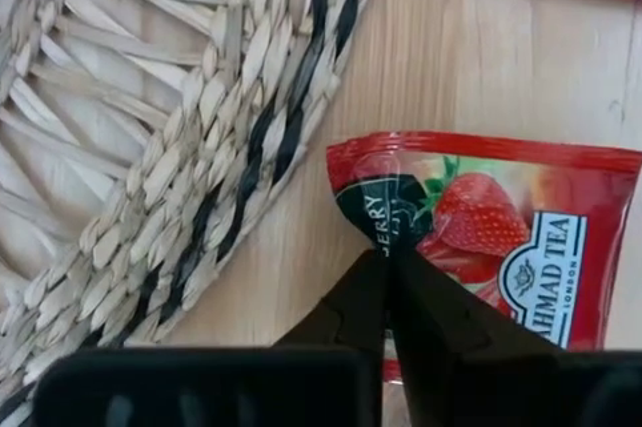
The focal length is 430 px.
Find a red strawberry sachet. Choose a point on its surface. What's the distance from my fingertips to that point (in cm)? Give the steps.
Where the fingertips would meet: at (390, 267), depth ≈ 11.0 cm
Red strawberry sachet: at (505, 206), depth ≈ 8.7 cm
Ahead = object depth − fingertip depth = 8.7 − 11.0 = -2.3 cm
Right of the fingertips ≈ 2.1 cm
Down from the fingertips ≈ -1.6 cm
Distance = √(ahead² + right² + down²) = √((-2.3)² + 2.1² + (-1.6)²) = 3.5 cm
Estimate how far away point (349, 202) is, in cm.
8.6
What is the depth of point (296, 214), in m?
0.086
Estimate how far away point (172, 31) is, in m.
0.082
